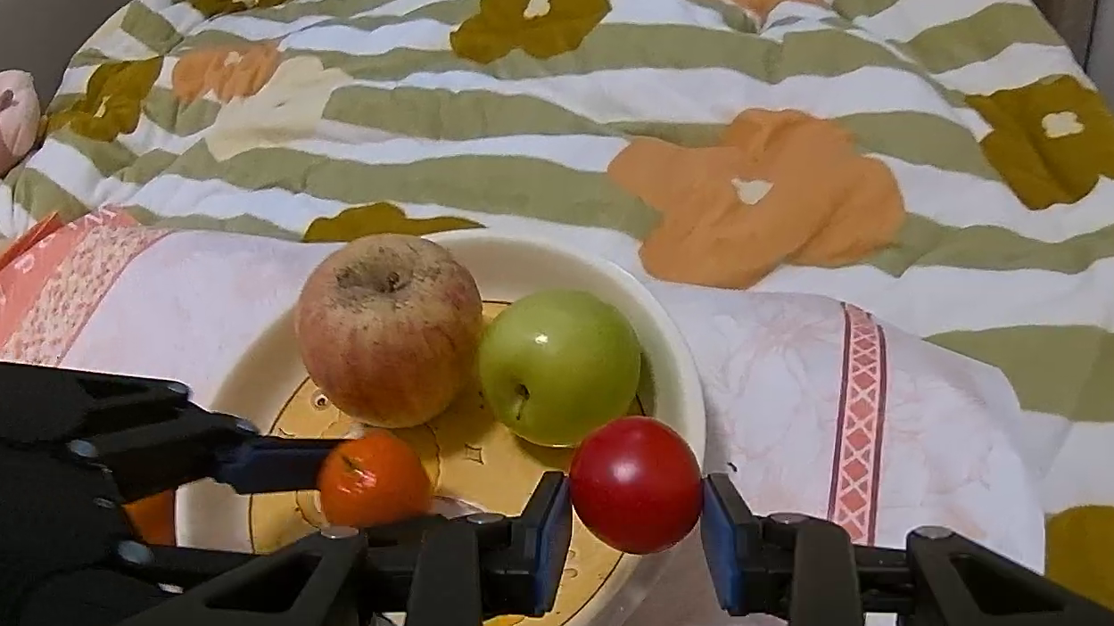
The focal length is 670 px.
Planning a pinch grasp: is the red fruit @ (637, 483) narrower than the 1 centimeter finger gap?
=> no
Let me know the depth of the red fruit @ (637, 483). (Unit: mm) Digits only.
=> 131
